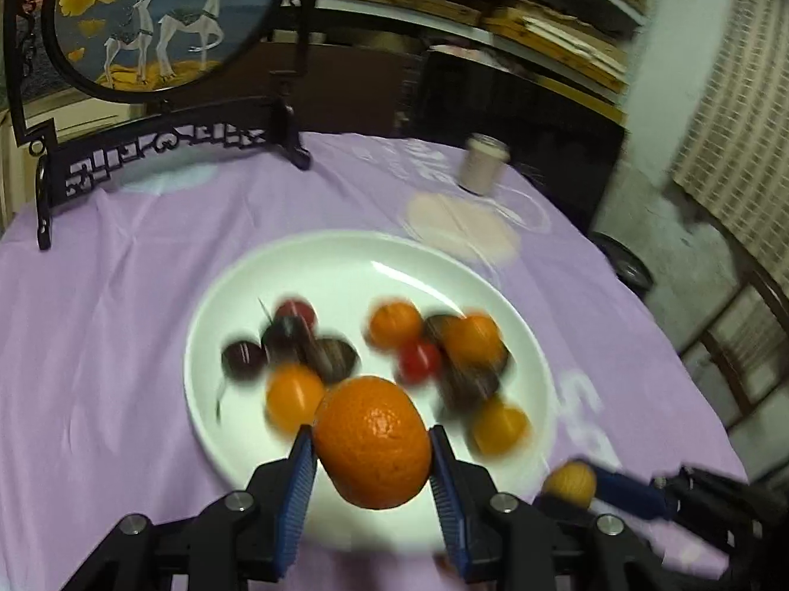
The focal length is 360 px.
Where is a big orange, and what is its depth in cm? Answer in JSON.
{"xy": [371, 439], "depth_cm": 9.8}
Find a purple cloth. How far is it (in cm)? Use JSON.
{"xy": [92, 439], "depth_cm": 17.9}
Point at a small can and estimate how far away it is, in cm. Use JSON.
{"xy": [486, 156], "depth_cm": 47.2}
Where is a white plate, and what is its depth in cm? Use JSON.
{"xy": [341, 274], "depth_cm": 30.7}
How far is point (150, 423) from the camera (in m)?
0.196
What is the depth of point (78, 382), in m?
0.200
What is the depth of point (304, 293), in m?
0.288
